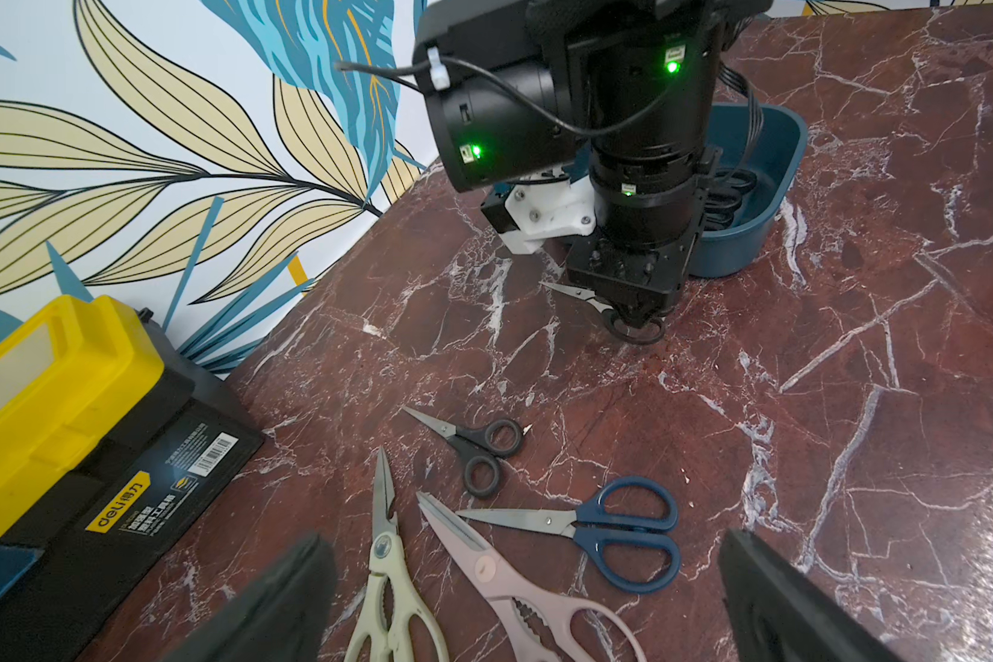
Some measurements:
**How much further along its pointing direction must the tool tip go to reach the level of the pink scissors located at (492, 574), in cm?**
Roughly 11.7 cm

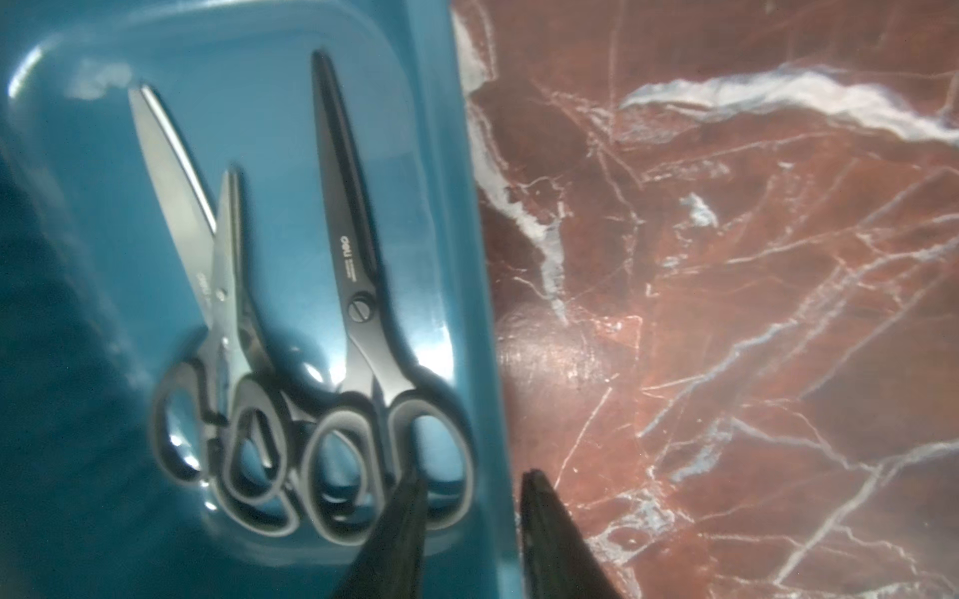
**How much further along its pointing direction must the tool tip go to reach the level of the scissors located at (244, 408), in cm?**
Roughly 3.7 cm

